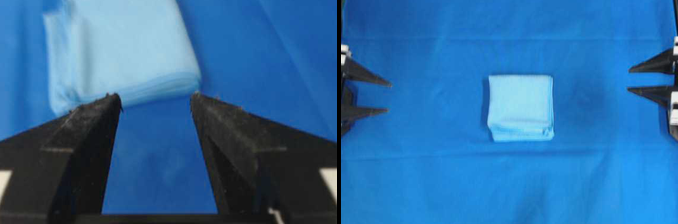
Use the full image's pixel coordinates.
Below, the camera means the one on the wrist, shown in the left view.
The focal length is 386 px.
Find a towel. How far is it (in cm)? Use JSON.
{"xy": [120, 45], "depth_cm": 40.4}
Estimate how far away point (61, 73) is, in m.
0.383
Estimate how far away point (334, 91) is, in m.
0.358
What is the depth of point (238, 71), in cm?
38.1
